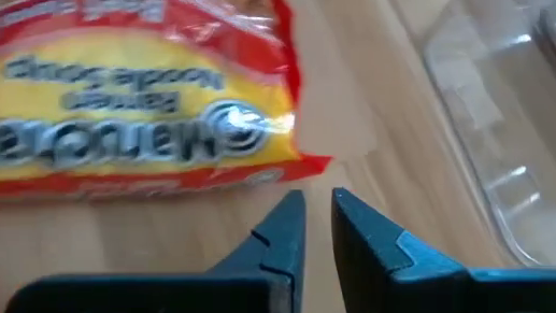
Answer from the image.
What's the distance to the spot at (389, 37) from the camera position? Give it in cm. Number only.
19.1
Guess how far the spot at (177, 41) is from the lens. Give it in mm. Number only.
125
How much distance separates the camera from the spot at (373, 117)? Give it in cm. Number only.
17.5
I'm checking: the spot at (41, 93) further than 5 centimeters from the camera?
yes
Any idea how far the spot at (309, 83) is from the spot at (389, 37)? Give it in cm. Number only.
5.9
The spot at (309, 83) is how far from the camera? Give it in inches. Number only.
6.8
